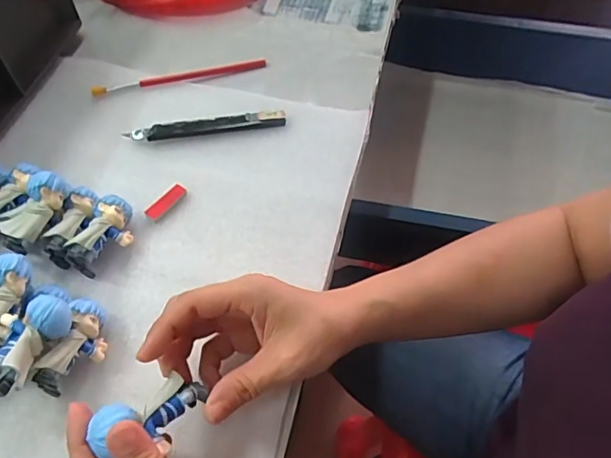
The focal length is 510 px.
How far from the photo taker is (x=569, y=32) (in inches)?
32.69

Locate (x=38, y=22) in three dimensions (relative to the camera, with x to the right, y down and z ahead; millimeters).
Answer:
(-253, -196, 477)

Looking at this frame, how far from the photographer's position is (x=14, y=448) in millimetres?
302

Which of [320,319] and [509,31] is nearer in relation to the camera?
[320,319]

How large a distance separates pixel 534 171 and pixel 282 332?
67.5cm

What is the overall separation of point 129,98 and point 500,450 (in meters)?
0.437

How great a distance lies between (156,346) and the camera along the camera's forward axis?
0.271 m

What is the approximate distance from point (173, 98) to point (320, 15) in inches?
7.76

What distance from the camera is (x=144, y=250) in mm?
387

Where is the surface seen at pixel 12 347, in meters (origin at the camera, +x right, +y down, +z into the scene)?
(-0.170, 0.069, 0.286)

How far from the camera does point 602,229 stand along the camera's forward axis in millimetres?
359

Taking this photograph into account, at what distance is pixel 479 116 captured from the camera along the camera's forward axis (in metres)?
0.867

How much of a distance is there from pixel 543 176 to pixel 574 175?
0.046m

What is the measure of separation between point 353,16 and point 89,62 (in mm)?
282

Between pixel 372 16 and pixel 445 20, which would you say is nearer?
pixel 372 16

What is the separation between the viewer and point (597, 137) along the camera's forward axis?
85.0 centimetres

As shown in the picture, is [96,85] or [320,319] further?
[96,85]

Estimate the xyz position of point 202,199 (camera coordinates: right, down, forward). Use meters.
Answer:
(-0.085, -0.024, 0.414)

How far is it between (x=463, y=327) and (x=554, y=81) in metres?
0.684

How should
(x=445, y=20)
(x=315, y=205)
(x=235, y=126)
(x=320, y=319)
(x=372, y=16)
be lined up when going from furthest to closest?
(x=445, y=20) > (x=372, y=16) > (x=235, y=126) > (x=315, y=205) > (x=320, y=319)

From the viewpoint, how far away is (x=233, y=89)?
1.598ft

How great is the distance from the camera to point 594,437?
0.754 ft

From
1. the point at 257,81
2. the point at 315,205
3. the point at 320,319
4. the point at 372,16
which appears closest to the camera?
the point at 320,319
